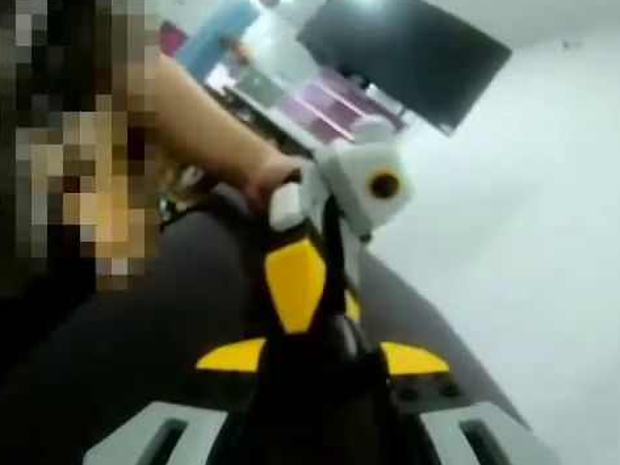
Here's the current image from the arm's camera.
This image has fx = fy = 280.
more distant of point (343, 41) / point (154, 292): Point (343, 41)
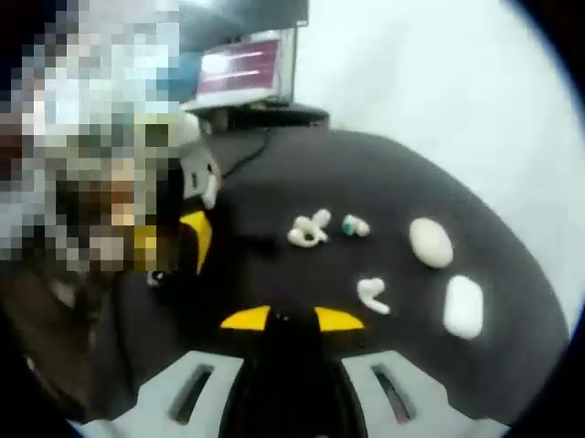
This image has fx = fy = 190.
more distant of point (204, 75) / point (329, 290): Point (204, 75)
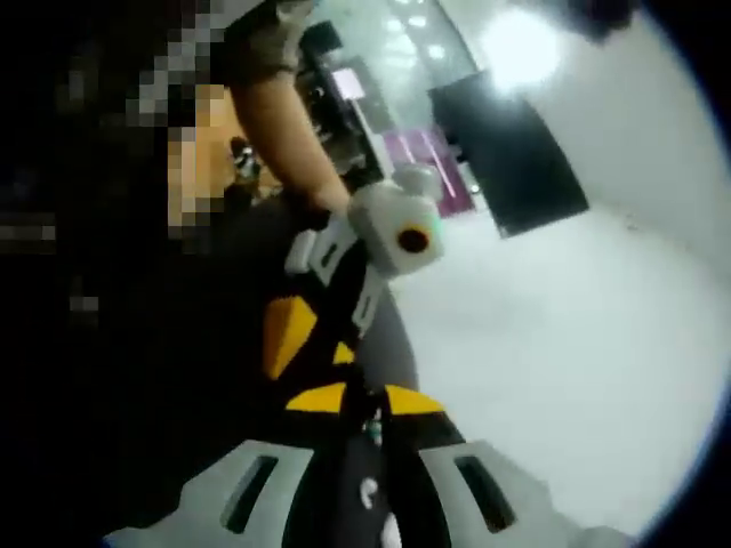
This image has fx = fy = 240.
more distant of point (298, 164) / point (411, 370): Point (411, 370)
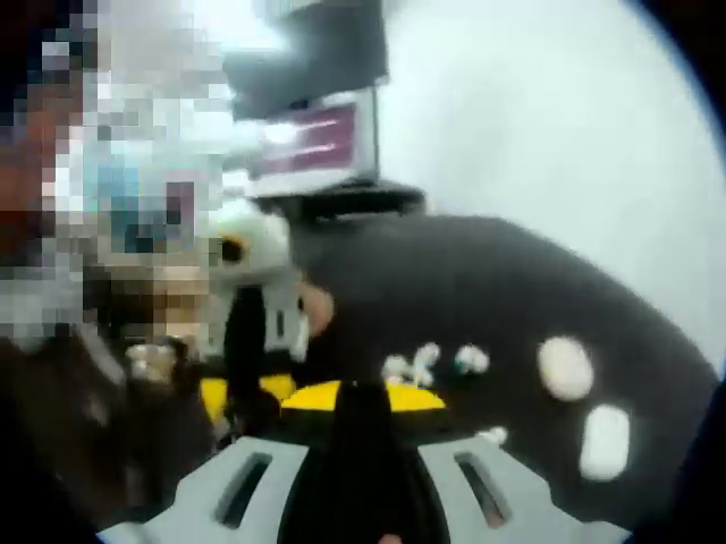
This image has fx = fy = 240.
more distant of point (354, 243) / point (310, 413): Point (354, 243)
